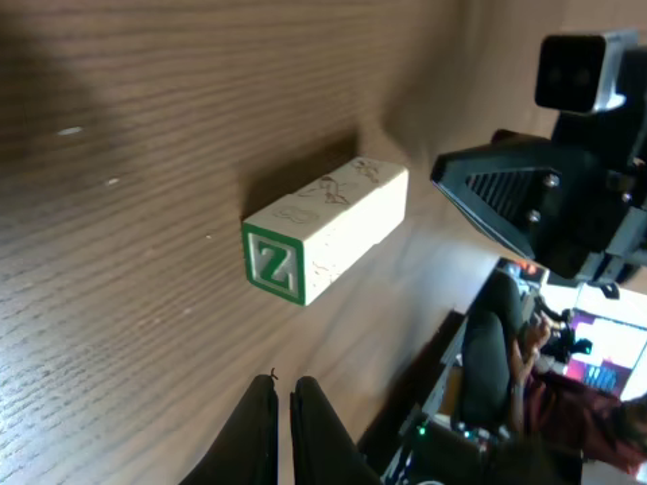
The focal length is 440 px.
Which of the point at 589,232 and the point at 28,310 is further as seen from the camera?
the point at 589,232

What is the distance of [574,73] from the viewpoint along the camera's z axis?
252 mm

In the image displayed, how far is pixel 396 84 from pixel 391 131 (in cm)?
2.7

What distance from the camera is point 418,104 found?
29.3cm

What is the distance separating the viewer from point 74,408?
0.12 metres

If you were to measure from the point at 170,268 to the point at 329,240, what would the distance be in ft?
0.20

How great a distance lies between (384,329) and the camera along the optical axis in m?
0.37

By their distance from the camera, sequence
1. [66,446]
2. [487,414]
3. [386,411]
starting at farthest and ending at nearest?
[487,414]
[386,411]
[66,446]

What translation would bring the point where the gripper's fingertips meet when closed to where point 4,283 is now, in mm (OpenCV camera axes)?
(-67, -24, 3)

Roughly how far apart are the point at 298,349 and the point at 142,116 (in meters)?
0.16

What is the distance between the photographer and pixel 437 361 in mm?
515

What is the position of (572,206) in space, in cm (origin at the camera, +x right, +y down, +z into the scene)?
(13.6, -2.0, 25.2)

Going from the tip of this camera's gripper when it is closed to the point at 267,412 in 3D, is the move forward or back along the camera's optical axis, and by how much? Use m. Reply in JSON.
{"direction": "back", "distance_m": 0.020}

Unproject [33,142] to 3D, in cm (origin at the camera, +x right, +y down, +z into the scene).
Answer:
(-6.7, -2.3, 9.5)

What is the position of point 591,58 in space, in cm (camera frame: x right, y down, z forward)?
(14.1, -9.7, 24.3)

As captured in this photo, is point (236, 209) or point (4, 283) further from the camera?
point (236, 209)

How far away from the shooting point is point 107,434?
5.43 inches

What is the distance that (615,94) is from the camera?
24.7cm

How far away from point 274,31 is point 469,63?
261 mm

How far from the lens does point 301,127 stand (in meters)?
0.19

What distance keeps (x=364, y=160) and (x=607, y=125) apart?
0.465 ft

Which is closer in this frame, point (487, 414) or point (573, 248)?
point (573, 248)

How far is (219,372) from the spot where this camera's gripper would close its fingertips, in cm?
9.7

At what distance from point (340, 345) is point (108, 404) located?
0.18 metres

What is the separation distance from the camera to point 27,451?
0.375ft

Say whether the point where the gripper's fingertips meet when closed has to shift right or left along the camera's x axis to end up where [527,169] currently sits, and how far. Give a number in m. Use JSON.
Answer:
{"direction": "right", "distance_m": 0.117}

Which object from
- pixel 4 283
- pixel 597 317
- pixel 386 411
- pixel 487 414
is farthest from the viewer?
pixel 597 317
